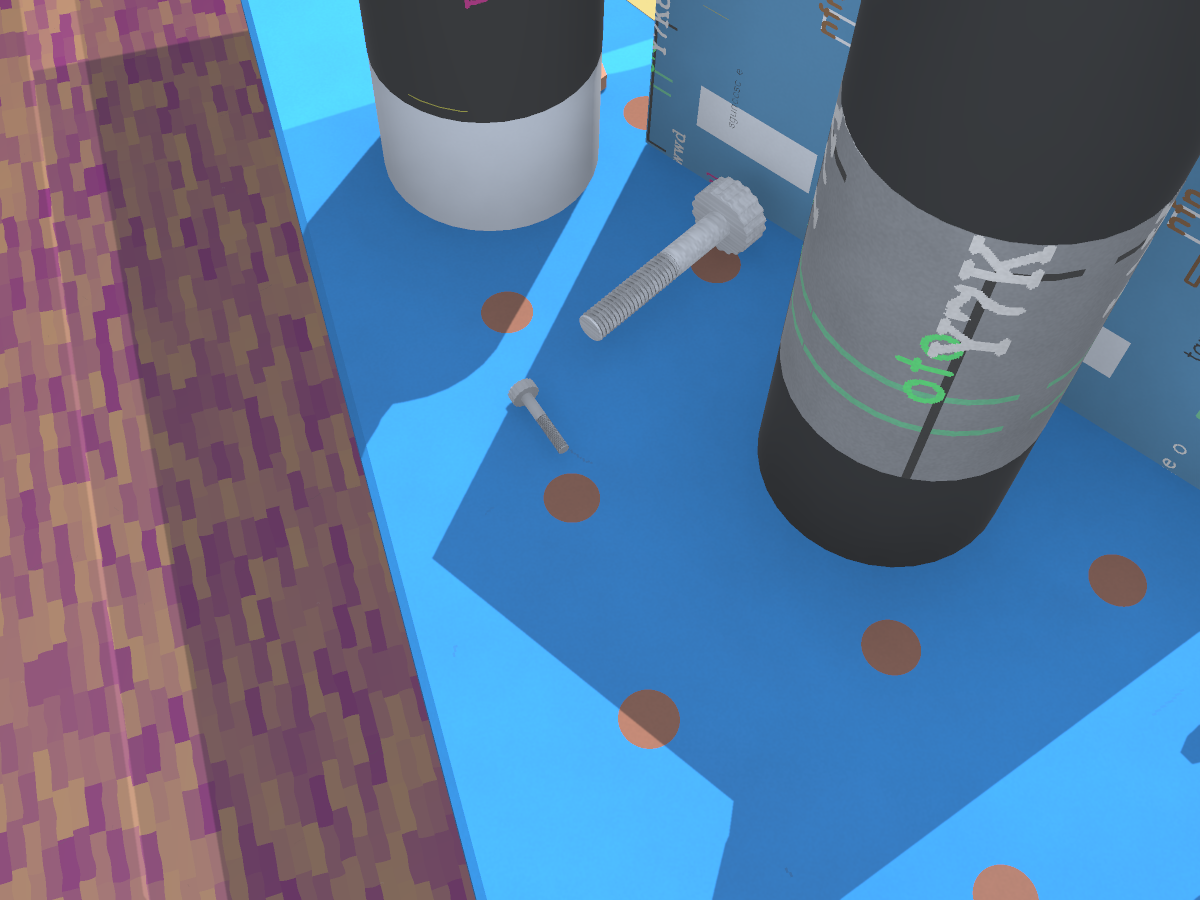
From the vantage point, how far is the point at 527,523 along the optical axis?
12.50 inches

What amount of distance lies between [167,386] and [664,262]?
99.5 cm

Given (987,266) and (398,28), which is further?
(398,28)

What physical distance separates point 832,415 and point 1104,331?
0.262ft

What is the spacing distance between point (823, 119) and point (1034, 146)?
133 mm

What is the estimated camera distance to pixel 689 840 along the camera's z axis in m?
0.28

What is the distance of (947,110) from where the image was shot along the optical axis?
20.1cm

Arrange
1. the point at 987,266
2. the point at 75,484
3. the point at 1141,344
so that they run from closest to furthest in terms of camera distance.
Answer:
1. the point at 987,266
2. the point at 1141,344
3. the point at 75,484

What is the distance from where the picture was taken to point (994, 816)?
0.932 feet

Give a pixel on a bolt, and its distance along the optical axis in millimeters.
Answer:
[715, 225], 349 millimeters

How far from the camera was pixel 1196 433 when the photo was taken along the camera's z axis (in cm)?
31.4

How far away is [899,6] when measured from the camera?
20.3cm

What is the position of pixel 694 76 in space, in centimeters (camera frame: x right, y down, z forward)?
(2.4, -9.6, 34.8)

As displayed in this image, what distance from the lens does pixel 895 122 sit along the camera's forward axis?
0.21 meters

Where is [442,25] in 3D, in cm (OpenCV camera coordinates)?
(-3.5, -9.6, 30.5)

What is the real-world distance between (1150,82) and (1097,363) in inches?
5.46

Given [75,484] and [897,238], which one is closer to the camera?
[897,238]

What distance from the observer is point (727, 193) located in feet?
1.14
